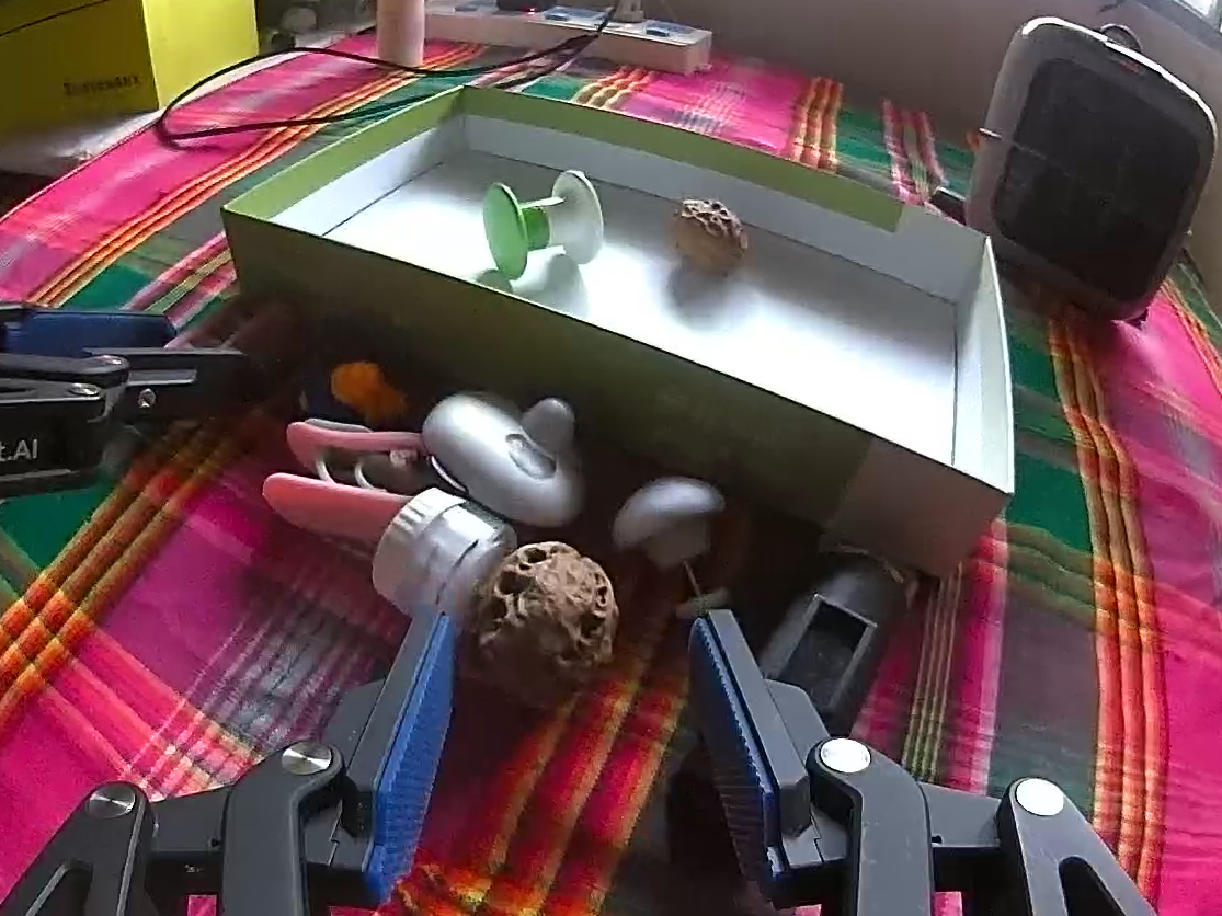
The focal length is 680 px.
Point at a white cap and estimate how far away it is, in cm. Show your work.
Location: (441, 542)
Opposite edges: (401, 608), (473, 505)
Span in the image = sqrt((473 - 401)^2 + (608 - 505)^2) = 126 px
Physical span ≈ 2.5 cm
Depth = focal length * physical span / span in the image = 680 * 2.5 / 126 = 13.5 cm
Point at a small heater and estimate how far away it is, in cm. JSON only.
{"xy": [1093, 161], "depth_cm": 21.5}
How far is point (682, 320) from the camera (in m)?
0.217
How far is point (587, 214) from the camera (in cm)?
21.1
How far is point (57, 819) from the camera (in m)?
0.099
